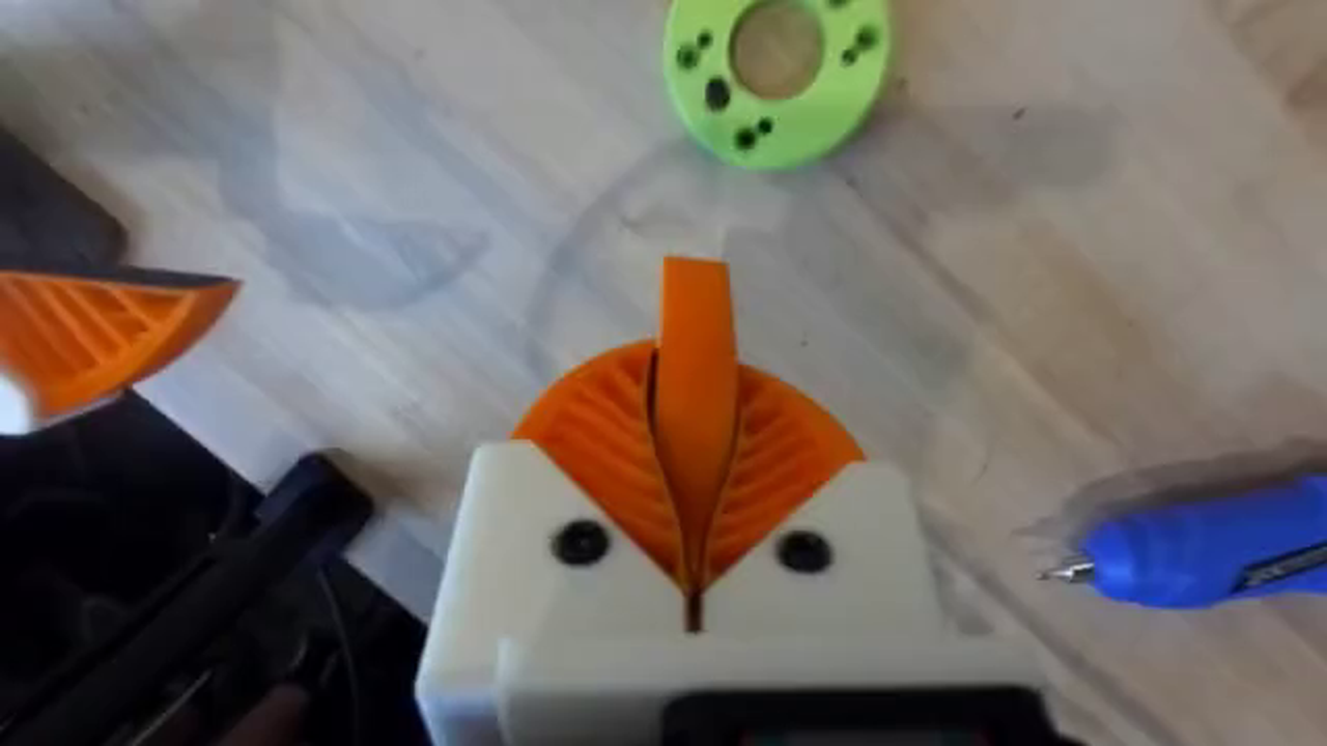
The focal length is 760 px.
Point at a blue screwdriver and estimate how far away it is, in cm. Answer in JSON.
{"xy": [1213, 548], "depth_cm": 32.0}
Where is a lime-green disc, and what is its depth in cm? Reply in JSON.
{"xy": [778, 73], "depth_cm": 31.2}
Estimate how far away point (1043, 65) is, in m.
0.304
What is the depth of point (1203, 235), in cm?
31.9
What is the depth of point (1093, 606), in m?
0.377
